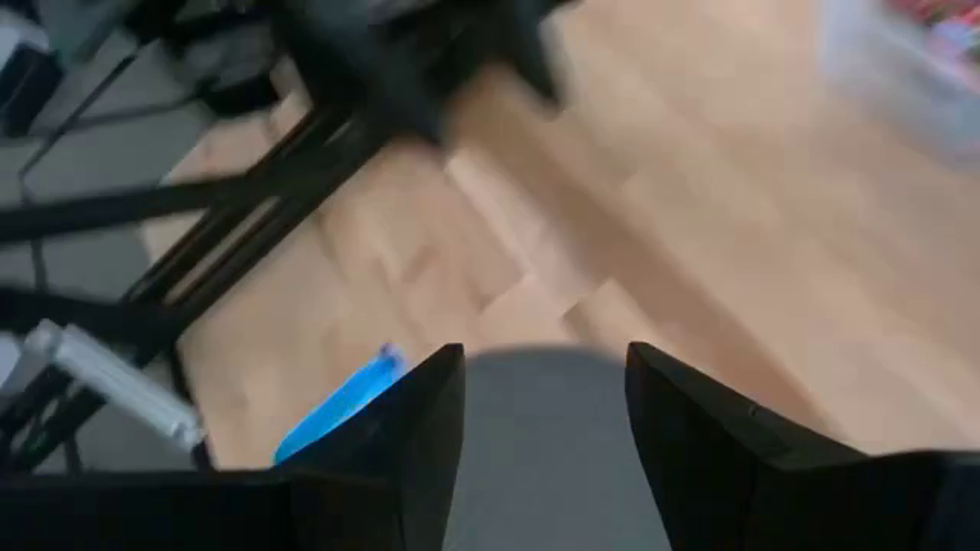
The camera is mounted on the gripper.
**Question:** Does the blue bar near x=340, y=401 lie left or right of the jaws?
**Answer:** Left.

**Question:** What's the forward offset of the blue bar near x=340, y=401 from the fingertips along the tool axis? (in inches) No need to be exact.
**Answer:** Around 9 inches.

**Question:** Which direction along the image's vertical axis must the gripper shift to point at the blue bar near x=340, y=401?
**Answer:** Down.

